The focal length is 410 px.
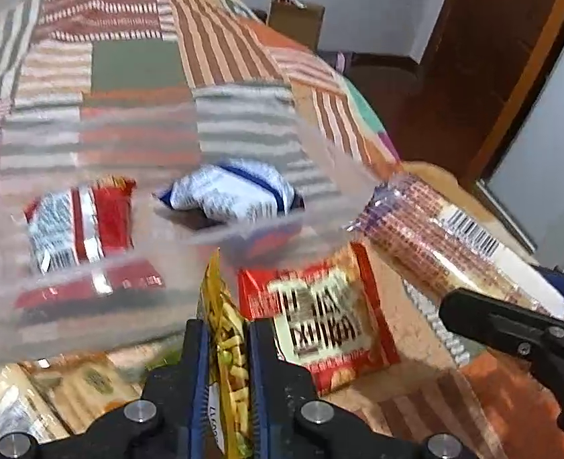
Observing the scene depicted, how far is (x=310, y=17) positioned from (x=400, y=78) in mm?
986

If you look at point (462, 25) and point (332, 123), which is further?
point (462, 25)

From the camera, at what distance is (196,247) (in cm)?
19.5

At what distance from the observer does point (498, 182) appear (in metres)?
1.342

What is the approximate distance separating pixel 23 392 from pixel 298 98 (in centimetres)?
42.2

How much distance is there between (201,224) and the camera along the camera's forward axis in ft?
1.018

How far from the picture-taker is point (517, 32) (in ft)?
5.070

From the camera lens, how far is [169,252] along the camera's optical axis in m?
0.188

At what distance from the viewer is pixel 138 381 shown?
0.205 meters

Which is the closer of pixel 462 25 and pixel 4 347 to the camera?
pixel 4 347

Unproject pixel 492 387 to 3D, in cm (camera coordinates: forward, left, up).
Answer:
(24.1, -14.7, -10.6)

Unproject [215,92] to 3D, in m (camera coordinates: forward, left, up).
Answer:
(0.429, 0.070, 0.149)

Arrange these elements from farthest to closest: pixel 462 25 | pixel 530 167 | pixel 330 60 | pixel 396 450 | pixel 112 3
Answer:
pixel 462 25 > pixel 330 60 > pixel 530 167 > pixel 112 3 > pixel 396 450

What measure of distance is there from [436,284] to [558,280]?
0.222 ft

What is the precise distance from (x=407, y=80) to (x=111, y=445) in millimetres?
2409

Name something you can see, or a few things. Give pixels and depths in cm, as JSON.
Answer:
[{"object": "red-and-white packet", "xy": [80, 227], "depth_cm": 24.3}, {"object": "red packet", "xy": [317, 319], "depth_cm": 22.9}, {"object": "gold snack packet", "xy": [227, 366], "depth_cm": 10.2}, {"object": "blue-and-white packet", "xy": [231, 193], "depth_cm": 27.7}]

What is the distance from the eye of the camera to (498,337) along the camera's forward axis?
127 millimetres

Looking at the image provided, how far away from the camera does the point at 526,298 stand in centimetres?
14.7
